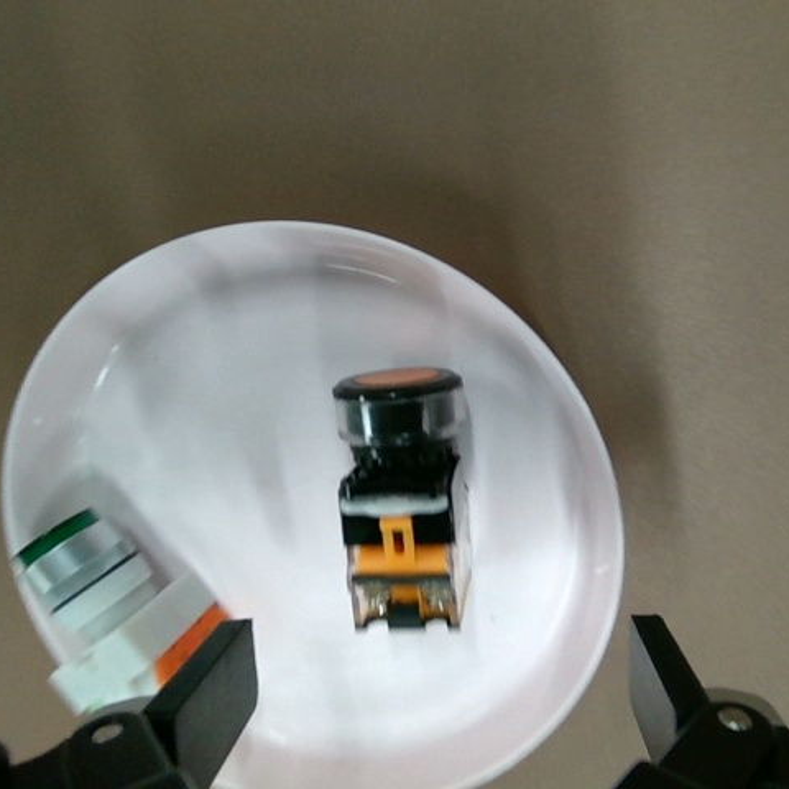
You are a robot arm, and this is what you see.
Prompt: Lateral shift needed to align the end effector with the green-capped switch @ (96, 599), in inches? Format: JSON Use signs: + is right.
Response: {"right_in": -4}

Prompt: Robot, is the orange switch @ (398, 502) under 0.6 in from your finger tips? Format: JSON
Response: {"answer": false}

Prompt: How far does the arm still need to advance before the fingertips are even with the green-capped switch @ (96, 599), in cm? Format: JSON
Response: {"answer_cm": 2}

